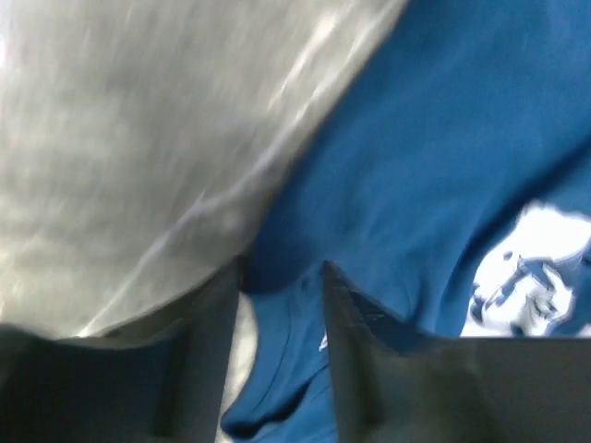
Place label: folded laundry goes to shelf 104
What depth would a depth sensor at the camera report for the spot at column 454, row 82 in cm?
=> Approx. 14.3cm.
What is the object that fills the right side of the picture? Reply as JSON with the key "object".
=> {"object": "blue cloth with a white print, possibly a t-shirt"}
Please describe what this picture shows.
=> A blurry close-up shows dark gripper fingers over a creased blue cloth with a white printed pattern, lying on a shiny grey surface.
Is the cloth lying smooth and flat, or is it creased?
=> It is creased, with several folds in it.
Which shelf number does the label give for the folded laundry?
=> Shelf 104
